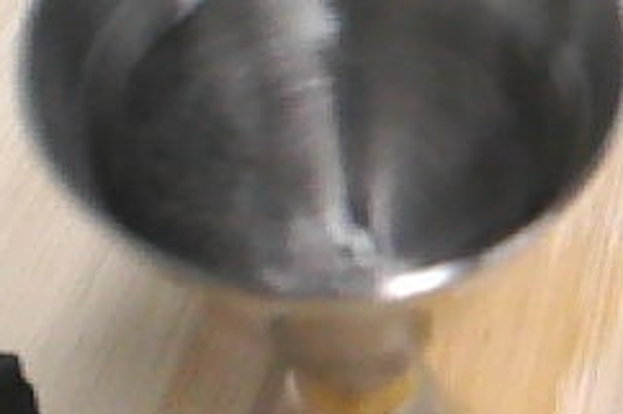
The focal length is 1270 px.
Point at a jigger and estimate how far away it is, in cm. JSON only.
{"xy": [328, 55], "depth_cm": 12.6}
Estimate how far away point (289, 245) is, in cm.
12.1
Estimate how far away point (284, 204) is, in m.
0.123
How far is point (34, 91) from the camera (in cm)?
10.8
